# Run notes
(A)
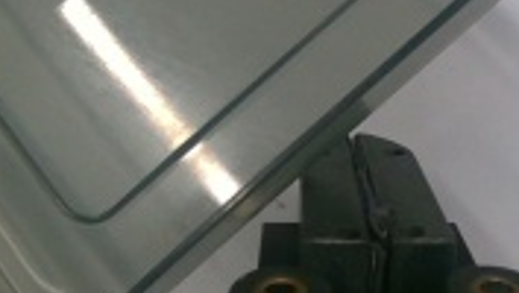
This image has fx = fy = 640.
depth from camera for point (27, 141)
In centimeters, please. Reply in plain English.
10.3 centimetres, roughly.

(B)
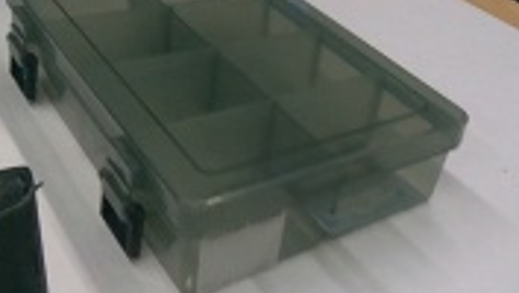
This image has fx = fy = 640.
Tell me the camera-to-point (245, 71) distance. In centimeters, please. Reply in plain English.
Maybe 28.3 centimetres.

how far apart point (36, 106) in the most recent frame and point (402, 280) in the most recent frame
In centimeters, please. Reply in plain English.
About 18.9 centimetres apart.

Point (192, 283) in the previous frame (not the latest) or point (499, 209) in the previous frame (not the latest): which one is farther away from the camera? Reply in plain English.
Probably point (499, 209) in the previous frame (not the latest).

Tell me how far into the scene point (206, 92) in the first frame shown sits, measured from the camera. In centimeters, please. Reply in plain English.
That's 11.0 centimetres.

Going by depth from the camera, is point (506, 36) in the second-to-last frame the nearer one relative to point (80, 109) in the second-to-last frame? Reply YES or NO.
NO

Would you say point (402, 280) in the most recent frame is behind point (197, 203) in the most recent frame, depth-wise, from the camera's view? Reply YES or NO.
YES

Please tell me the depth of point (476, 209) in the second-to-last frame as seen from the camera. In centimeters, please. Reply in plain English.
Looks like 12.1 centimetres.

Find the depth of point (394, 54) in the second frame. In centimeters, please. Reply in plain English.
It's roughly 40.9 centimetres from the lens.

